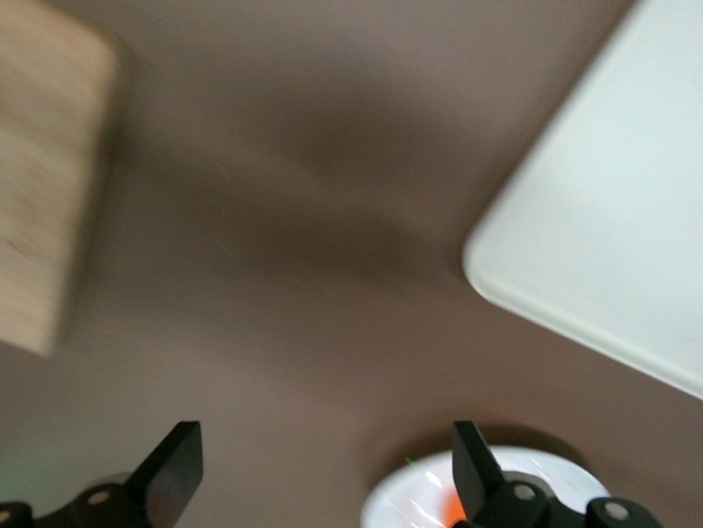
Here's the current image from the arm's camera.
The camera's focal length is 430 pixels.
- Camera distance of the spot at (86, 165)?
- The spot at (86, 165) sits about 9.8 in away.
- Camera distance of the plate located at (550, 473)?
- The plate located at (550, 473) sits about 14.2 in away.
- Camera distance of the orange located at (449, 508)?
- The orange located at (449, 508) sits about 16.4 in away.
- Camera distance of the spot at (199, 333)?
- The spot at (199, 333) sits about 12.9 in away.
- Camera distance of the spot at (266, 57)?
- The spot at (266, 57) sits about 9.2 in away.
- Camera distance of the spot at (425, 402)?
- The spot at (425, 402) sits about 14.2 in away.
